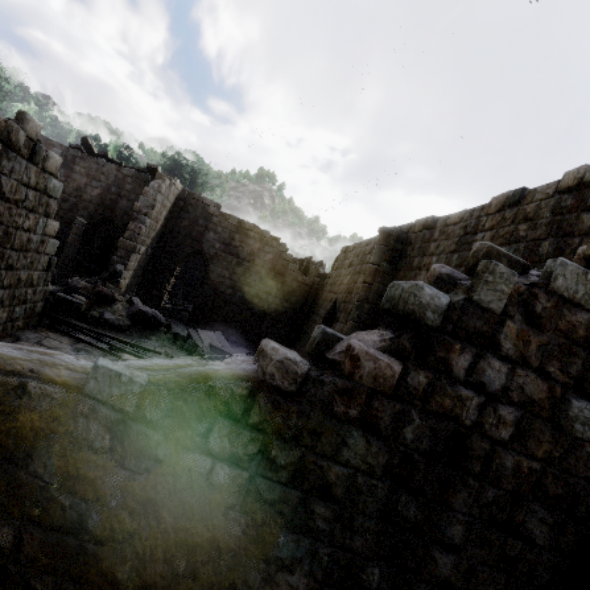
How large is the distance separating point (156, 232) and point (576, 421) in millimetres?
19610

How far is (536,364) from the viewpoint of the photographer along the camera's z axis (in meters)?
4.62

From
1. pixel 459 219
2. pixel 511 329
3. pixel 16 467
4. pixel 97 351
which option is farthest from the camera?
pixel 459 219

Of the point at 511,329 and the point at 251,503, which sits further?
the point at 511,329

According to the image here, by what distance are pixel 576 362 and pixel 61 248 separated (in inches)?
922

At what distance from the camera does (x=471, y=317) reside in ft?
14.8

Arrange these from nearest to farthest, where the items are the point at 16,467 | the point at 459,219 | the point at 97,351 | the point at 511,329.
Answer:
the point at 16,467
the point at 511,329
the point at 97,351
the point at 459,219

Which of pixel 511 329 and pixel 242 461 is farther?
pixel 511 329

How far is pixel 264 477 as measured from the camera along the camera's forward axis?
419cm

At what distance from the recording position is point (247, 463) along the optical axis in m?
4.15

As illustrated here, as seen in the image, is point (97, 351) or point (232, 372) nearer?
point (232, 372)

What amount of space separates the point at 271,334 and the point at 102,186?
1233 cm

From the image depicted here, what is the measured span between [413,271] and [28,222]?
392 inches

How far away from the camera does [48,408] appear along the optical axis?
3820 mm

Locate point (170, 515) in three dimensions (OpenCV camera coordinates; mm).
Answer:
(-1250, 2214, 4002)

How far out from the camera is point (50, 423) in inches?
149

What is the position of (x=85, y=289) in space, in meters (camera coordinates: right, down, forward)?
(-7.58, -0.17, 14.44)

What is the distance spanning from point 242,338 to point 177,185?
893 cm

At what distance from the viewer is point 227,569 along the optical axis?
4.13 metres

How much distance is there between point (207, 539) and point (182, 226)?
20.6m

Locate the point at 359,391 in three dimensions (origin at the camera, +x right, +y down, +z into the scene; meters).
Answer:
(0.64, 0.99, 4.36)

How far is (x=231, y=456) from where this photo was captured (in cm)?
412

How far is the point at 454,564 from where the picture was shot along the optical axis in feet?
14.9
